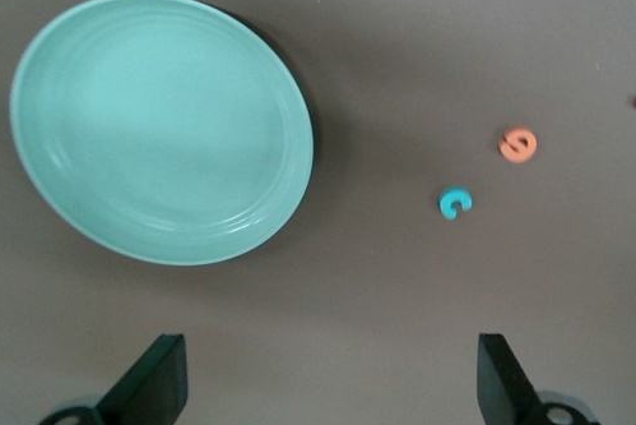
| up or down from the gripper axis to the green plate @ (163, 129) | up |
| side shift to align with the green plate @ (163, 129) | 13.2 cm left |
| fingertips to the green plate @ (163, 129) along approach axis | 19.1 cm |
